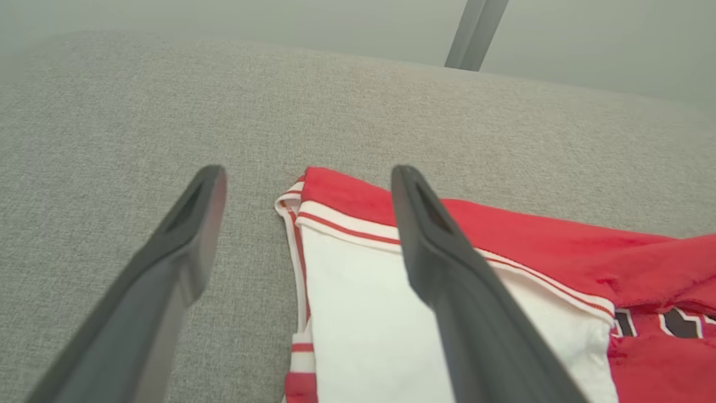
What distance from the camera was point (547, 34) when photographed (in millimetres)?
798

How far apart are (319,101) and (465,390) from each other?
1.041 ft

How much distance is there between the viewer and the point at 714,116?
1.824 ft

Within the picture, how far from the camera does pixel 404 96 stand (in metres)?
0.40

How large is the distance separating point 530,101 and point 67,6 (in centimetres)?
76.9

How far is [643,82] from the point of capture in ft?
2.91

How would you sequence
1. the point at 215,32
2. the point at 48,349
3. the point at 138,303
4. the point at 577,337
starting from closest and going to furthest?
the point at 138,303 → the point at 48,349 → the point at 577,337 → the point at 215,32

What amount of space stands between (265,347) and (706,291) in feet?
0.84

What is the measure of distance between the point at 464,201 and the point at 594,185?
0.440 ft

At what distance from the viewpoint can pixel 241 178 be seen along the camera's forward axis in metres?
0.27

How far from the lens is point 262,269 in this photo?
228 mm

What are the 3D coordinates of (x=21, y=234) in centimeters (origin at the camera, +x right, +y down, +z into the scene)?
(-18.6, 2.0, 20.6)

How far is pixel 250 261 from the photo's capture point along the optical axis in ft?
0.75

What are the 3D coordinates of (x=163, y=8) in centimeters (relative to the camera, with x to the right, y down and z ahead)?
(-34.9, -34.8, 67.2)

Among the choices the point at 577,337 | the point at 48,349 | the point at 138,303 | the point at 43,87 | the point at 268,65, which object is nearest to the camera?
the point at 138,303

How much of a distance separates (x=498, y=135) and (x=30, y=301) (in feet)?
1.18

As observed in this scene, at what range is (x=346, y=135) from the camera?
1.082 ft

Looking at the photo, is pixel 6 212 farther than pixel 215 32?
No

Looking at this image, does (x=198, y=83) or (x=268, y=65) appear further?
(x=268, y=65)

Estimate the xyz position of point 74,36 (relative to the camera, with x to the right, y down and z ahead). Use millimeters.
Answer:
(-315, -182, 401)

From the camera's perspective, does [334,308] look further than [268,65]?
No

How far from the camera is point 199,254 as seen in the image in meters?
0.08

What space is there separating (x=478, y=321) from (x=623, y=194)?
33.5 cm
